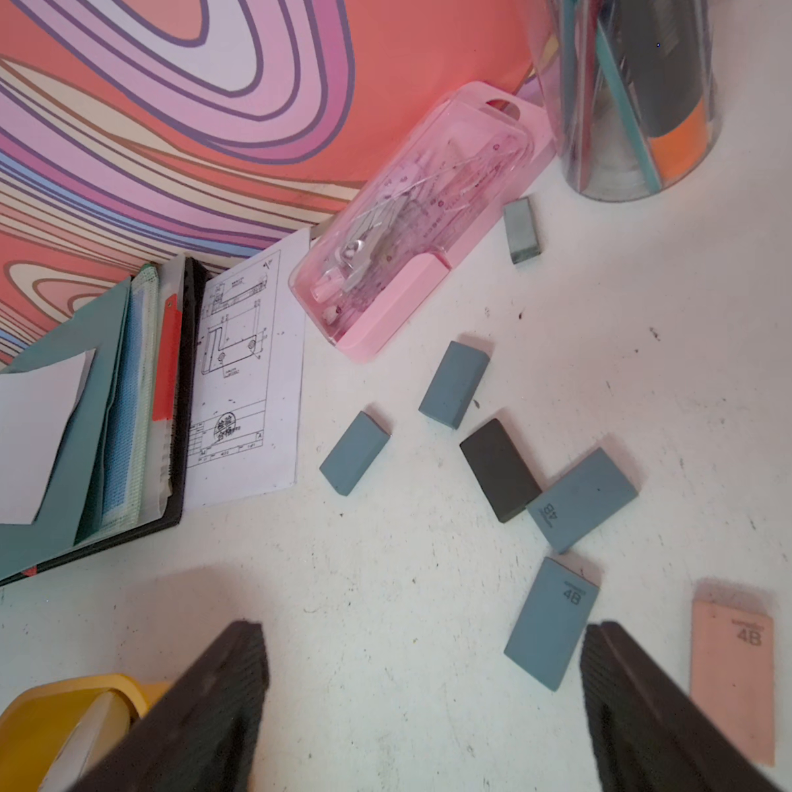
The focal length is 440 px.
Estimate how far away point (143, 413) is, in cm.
36.4
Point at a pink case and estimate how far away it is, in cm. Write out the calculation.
Location: (472, 155)
Edge pixels: (318, 327), (522, 101)
Size in pixels = √((522 − 318)² + (327 − 101)²) = 304 px
True size ≈ 20.6 cm
Distance = focal length × true size / size in pixels = 440 × 20.6 / 304 = 29.8 cm
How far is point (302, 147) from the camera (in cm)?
35.4
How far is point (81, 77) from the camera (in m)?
0.30
